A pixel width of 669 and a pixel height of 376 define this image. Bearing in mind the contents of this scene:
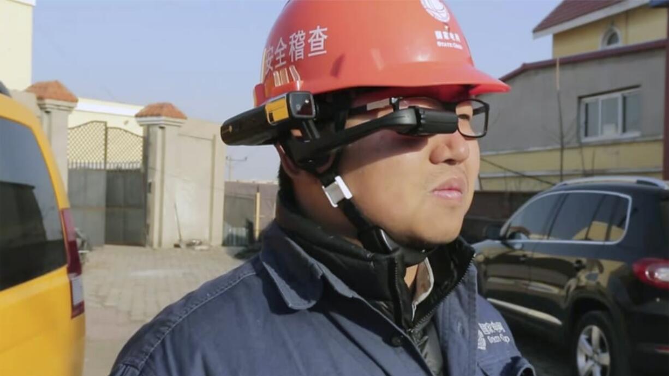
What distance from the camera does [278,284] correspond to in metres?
1.47

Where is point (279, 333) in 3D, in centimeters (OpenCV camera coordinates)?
(-11, 28, 139)

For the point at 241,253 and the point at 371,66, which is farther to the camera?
the point at 241,253

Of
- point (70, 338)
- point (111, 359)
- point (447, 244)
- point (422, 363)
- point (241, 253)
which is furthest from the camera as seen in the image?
point (241, 253)

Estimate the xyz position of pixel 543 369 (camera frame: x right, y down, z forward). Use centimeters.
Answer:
(191, 166, 651)

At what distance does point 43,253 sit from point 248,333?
2115mm

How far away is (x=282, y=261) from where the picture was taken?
5.07ft

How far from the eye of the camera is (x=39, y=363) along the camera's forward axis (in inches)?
111

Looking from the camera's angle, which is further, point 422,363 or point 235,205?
point 235,205

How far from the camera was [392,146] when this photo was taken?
1.52 meters

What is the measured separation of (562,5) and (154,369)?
857 inches

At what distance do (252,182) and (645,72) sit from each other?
19365mm

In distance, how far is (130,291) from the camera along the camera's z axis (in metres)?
10.1

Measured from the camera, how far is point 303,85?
1.62m

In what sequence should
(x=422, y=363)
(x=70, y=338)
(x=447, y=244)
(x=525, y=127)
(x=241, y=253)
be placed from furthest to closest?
(x=525, y=127), (x=241, y=253), (x=70, y=338), (x=447, y=244), (x=422, y=363)

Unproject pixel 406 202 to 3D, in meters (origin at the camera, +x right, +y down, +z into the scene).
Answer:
(0.15, 0.03, 1.51)

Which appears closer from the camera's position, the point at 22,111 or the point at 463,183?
the point at 463,183

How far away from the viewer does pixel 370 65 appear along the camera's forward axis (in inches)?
62.6

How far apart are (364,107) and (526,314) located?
5719 millimetres

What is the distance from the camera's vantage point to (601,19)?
18.7m

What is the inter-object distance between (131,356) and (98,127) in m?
14.7

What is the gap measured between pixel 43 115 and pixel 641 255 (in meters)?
11.5

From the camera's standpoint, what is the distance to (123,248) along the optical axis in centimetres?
1497
